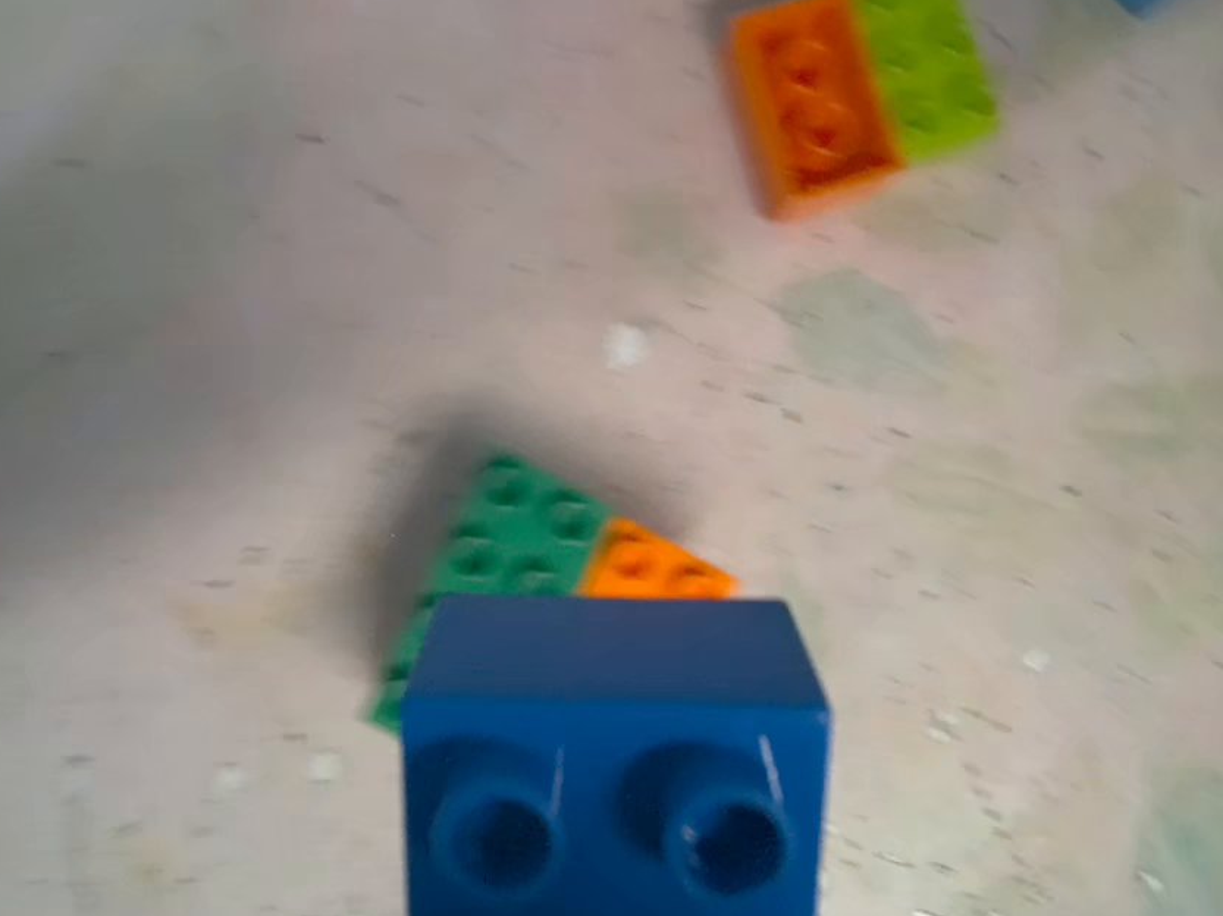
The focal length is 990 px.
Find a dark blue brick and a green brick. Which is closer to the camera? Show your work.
Dark blue brick: pixel (612, 824), depth ≈ 7.2 cm
Green brick: pixel (514, 529), depth ≈ 22.2 cm
Comparison: 7.2 < 22.2
Closer: dark blue brick
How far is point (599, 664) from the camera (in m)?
0.08
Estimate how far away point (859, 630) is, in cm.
26.5
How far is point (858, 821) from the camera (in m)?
0.26
